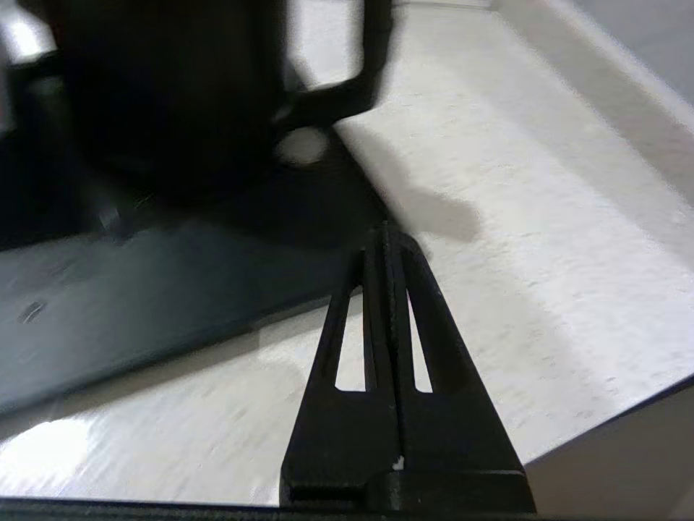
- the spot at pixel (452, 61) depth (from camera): 43 centimeters
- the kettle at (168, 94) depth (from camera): 22 centimeters
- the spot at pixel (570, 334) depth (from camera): 28 centimeters
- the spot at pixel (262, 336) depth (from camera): 24 centimeters
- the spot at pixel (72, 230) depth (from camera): 25 centimeters
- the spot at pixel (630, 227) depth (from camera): 34 centimeters
